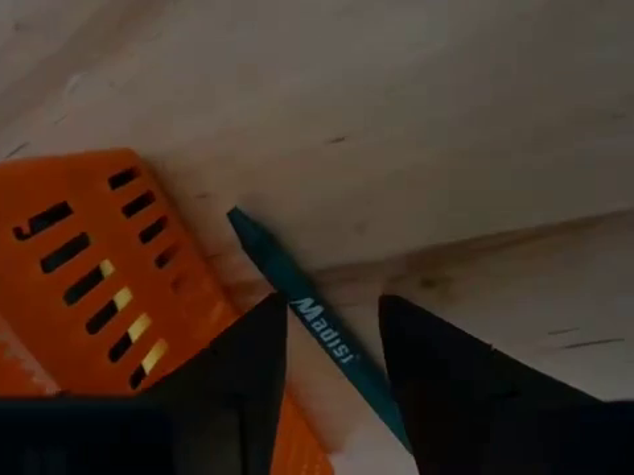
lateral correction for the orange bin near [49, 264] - Left
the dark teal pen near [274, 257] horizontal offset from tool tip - 1.7 centimetres to the left
